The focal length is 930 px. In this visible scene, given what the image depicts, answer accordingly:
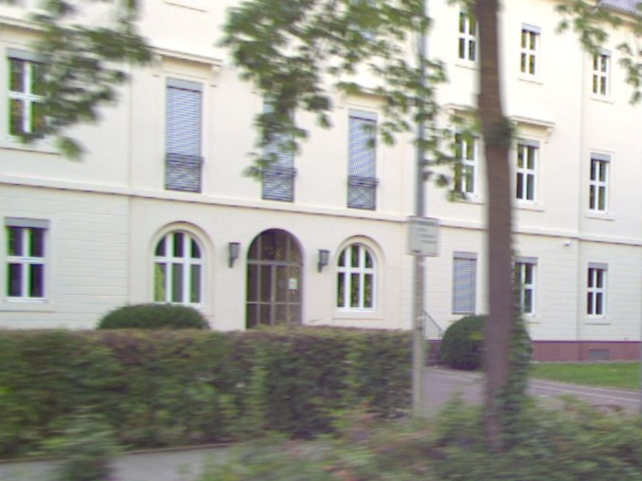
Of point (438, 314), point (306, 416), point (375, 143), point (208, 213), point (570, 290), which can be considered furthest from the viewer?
point (570, 290)

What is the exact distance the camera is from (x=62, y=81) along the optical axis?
6.78 metres

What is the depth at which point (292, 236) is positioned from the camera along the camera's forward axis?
2898cm

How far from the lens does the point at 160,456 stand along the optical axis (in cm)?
1023

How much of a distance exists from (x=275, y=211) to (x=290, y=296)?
125 inches

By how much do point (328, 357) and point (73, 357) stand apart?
3.12 m

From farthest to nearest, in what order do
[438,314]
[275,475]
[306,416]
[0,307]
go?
[438,314] > [0,307] > [306,416] > [275,475]

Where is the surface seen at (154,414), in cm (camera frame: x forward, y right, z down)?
(1092, -182, 190)

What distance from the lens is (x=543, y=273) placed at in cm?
3258

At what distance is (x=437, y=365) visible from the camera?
1029 inches

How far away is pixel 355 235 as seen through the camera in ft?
97.7

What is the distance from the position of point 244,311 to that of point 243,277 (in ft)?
3.73

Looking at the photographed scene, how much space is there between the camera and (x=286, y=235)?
28.8m

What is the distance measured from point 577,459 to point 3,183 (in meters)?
21.2

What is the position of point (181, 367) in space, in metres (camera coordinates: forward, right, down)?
(10.94, -1.53, 1.39)

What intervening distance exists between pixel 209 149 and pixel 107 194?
124 inches

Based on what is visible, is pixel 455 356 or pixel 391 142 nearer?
pixel 391 142

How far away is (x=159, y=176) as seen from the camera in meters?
27.2

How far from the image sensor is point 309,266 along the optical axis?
28.9 metres

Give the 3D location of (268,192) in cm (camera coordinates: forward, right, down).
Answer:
(2861, -142, -132)

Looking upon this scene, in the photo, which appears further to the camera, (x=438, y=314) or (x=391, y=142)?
(x=438, y=314)

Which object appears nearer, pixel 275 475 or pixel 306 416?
pixel 275 475

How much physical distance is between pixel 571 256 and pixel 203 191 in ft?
44.6
